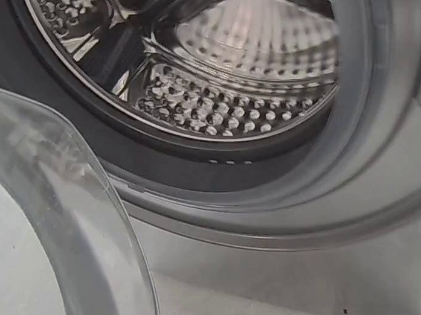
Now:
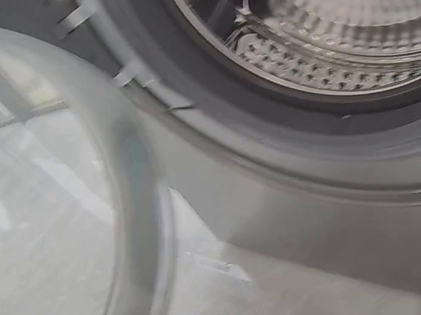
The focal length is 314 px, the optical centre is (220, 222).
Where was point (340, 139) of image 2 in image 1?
[210, 192]
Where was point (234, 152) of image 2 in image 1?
[127, 197]
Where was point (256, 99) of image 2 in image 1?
[140, 147]
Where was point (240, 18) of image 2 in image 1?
[148, 48]
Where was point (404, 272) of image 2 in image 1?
[309, 299]
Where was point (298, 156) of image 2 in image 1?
[180, 204]
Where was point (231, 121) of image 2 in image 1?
[115, 173]
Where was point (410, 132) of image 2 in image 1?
[269, 190]
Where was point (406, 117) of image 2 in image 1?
[267, 174]
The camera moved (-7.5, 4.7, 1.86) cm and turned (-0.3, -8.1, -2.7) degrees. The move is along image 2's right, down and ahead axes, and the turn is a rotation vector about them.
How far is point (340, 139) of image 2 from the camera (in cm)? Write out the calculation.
Same point in image 1: (210, 192)
Lens distortion: too large to triangulate
Estimated depth ~ 27.0 cm
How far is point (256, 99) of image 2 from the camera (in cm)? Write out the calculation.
Same point in image 1: (140, 147)
Lens distortion: too large to triangulate
Estimated depth ~ 32.9 cm
